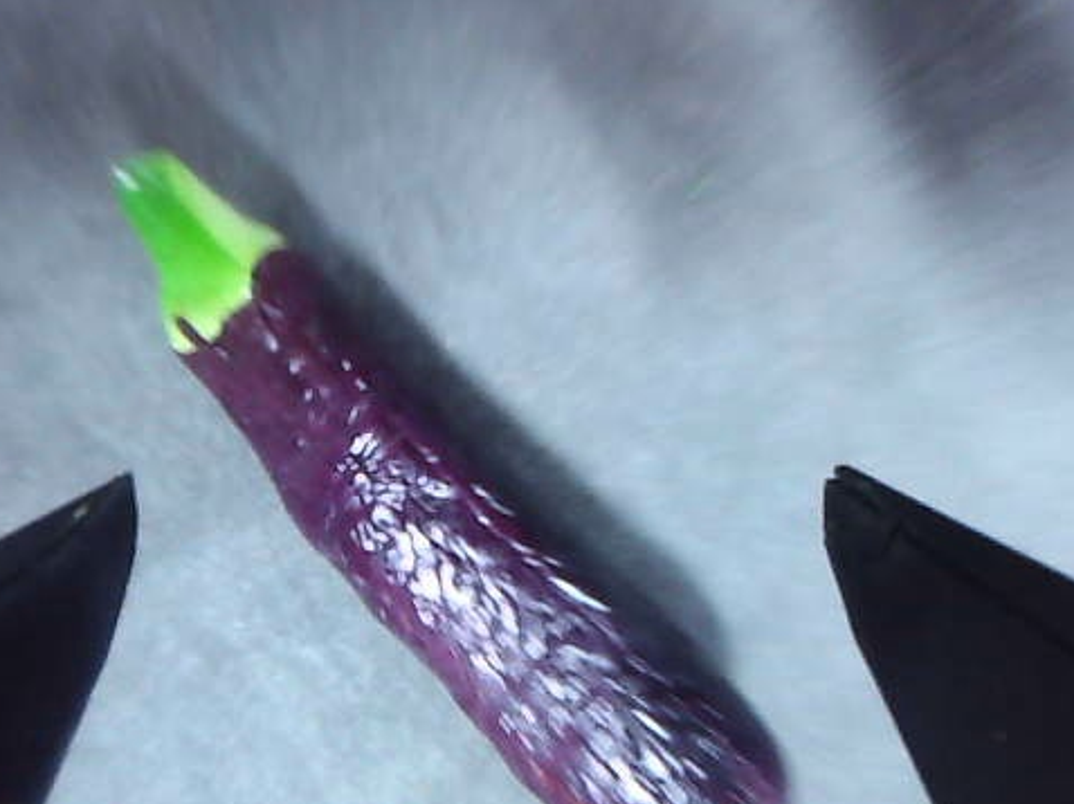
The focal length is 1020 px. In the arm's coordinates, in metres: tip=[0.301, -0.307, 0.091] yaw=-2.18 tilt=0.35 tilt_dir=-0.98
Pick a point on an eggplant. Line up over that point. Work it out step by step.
Eggplant: at (589, 701)
Spot straight below the gripper: (442, 429)
Offset right in the picture ~ 0.026 m
Offset up in the picture ~ -0.050 m
Picture right, in the arm's axes = (cos(yaw), sin(yaw)) = (cos(-2.18), sin(-2.18)) = (-0.572, -0.820)
Picture up, in the arm's axes = (-sin(yaw), cos(yaw)) = (0.820, -0.572)
Move = offset right * picture right + offset up * picture up = 0.026 * (-0.572, -0.820) + (-0.050) * (0.820, -0.572) = (-0.056, 0.007) m
Target = tip + move = (0.301, -0.307) + (-0.056, 0.007) = (0.245, -0.300) m
Distance to move = sqrt((-0.056)**2 + 0.007**2) = 0.056 m
Lined up already (within 0.02 m)? 0.056 >= 0.02, so no
